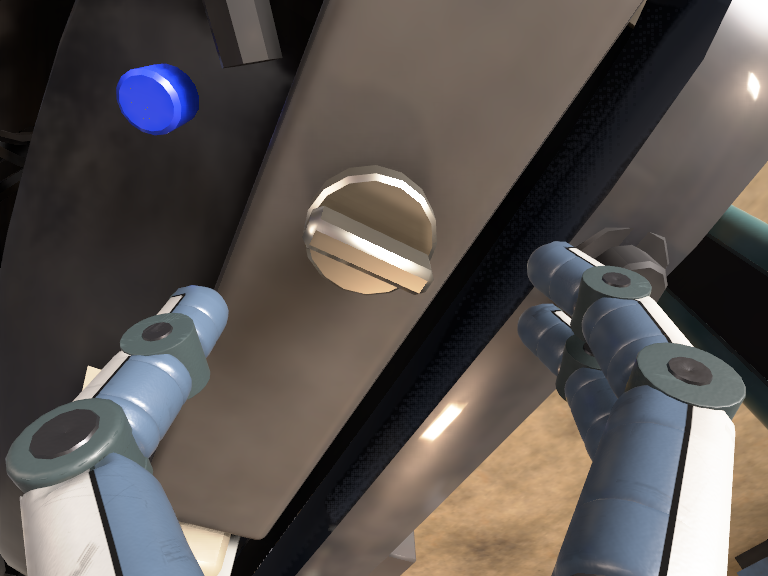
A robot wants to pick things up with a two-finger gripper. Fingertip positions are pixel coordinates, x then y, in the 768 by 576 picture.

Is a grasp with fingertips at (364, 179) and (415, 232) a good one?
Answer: No

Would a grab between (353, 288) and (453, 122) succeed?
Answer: Yes

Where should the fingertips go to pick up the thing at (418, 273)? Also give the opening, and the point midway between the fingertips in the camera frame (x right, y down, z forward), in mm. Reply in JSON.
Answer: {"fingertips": [[275, 173], [460, 259]], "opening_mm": 83, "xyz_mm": [-4, -28, 174]}

